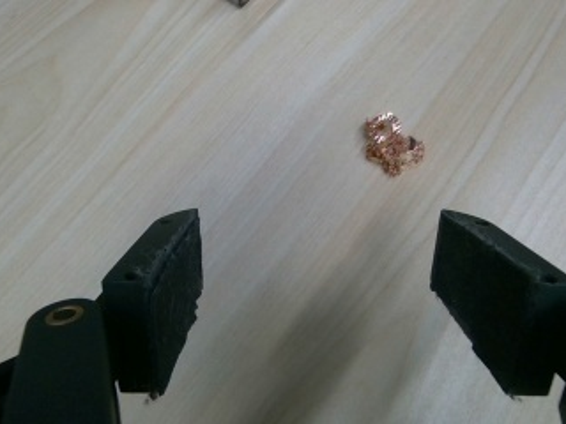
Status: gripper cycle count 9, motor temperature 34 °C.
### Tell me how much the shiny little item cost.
Can't tell from a photo.

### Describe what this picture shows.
A robot gripper's two dark jaws are open above a pale wood-grain surface, with a small, shiny copper-coloured tangle lying beyond them.

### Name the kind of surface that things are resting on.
A pale wood-grain surface.

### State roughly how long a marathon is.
About 42 kilometres.

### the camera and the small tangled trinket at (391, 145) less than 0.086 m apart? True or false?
false

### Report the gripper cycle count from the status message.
The gripper cycle count is 9.

